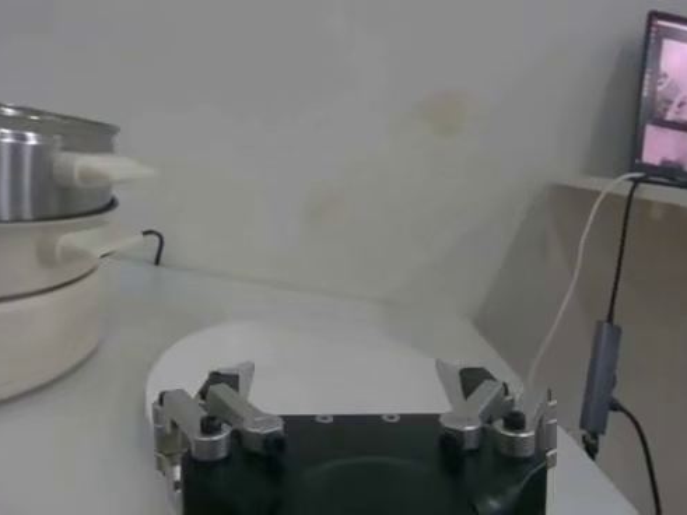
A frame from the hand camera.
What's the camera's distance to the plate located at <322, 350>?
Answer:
around 0.533 m
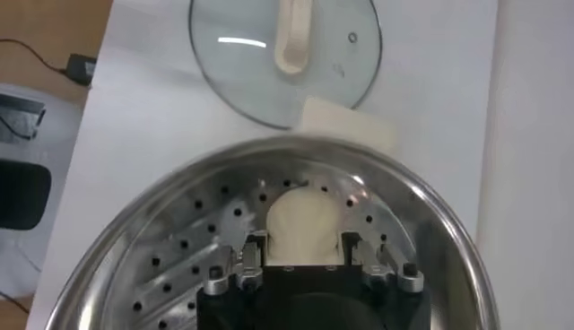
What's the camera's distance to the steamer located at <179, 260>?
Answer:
around 0.257 m
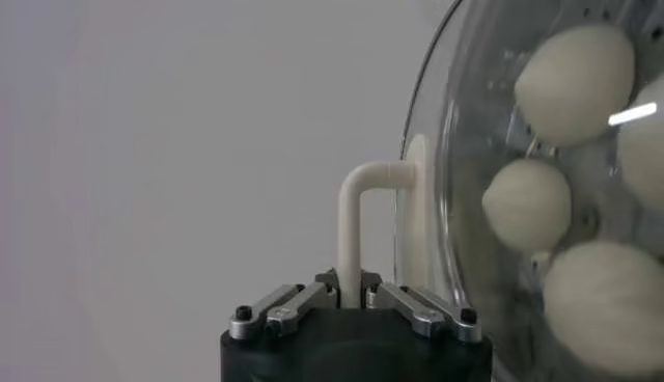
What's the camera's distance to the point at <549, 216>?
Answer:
around 0.264 m
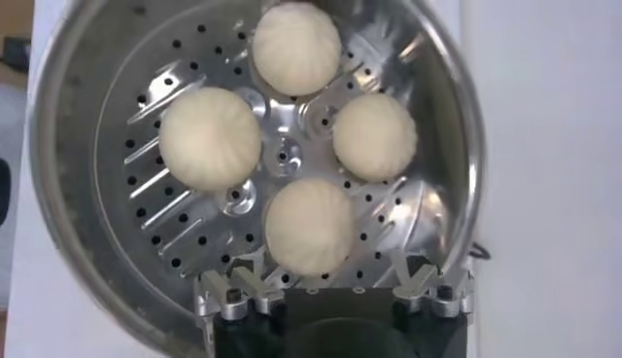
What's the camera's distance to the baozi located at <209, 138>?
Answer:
around 0.220 m
